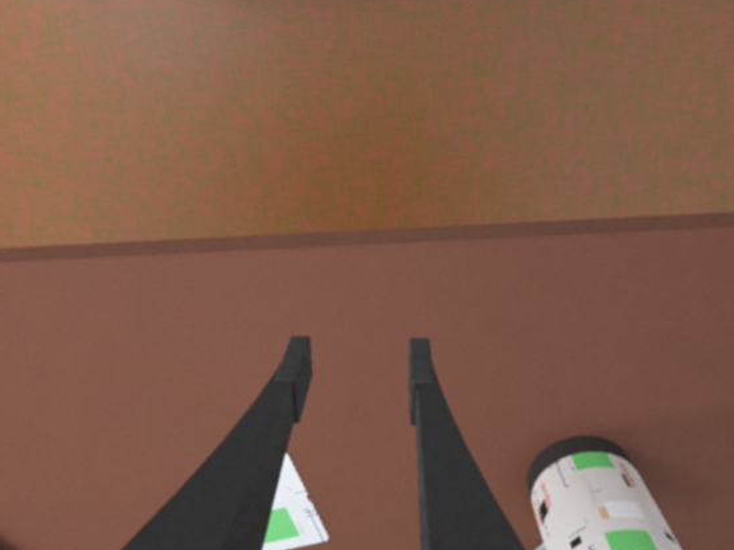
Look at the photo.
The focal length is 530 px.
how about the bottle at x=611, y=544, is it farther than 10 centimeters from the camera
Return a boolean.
True
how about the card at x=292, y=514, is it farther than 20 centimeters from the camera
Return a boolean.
True
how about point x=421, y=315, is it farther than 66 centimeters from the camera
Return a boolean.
False
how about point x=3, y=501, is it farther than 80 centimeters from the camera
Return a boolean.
False
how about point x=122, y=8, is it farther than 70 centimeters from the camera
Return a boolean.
True
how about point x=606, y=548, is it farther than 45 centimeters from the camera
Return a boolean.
False
